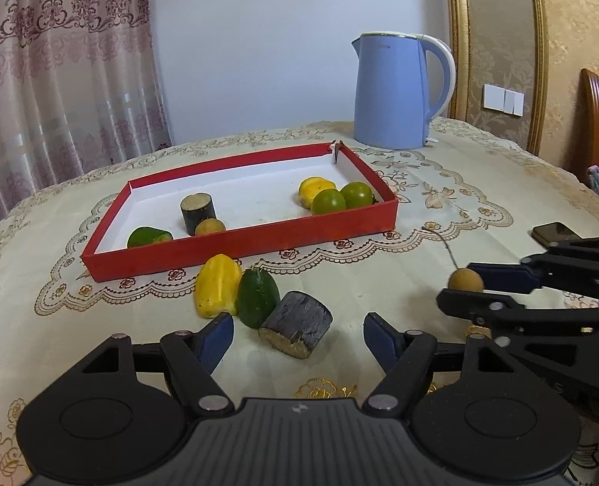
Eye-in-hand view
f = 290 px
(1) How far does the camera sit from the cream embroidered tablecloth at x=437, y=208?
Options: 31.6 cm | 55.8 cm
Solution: 31.6 cm
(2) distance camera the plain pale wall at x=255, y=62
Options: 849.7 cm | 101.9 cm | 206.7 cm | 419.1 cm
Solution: 101.9 cm
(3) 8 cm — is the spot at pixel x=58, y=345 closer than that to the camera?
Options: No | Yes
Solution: No
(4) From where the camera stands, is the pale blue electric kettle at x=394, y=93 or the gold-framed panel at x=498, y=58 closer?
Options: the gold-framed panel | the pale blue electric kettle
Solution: the pale blue electric kettle
